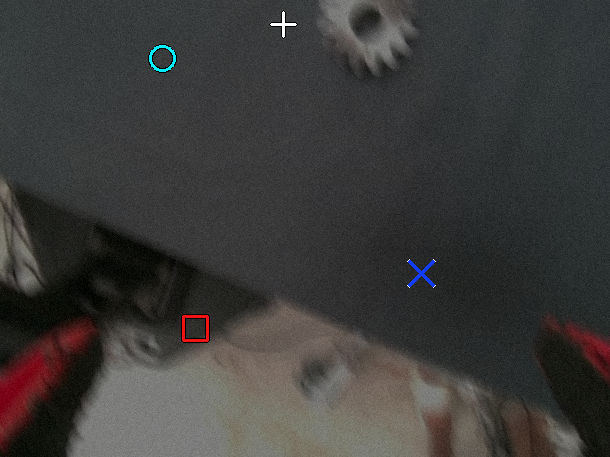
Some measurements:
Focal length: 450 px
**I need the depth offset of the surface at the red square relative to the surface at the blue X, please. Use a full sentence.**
The camera's distance to the surface at the red square is greater than its distance to the surface at the blue X by 74.1 cm.

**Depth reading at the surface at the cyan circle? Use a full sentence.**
In this image, the depth of the surface at the cyan circle is roughly 28.2 cm.

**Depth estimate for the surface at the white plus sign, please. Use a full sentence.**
The surface at the white plus sign has a depth from the camera of 26.9 cm.

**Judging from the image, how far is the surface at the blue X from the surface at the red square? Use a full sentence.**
The segment joining the surface at the blue X and the surface at the red square has a length of 84.2 cm.

